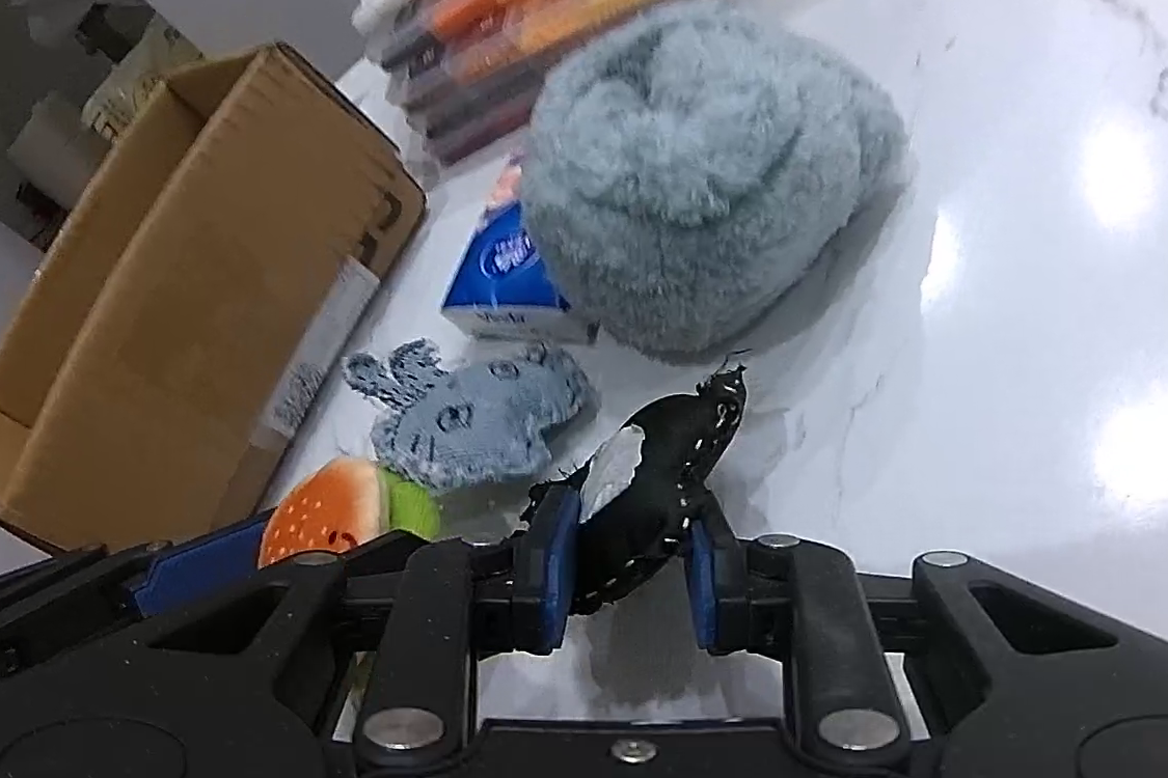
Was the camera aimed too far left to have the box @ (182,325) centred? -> no
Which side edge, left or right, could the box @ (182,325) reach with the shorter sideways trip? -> left
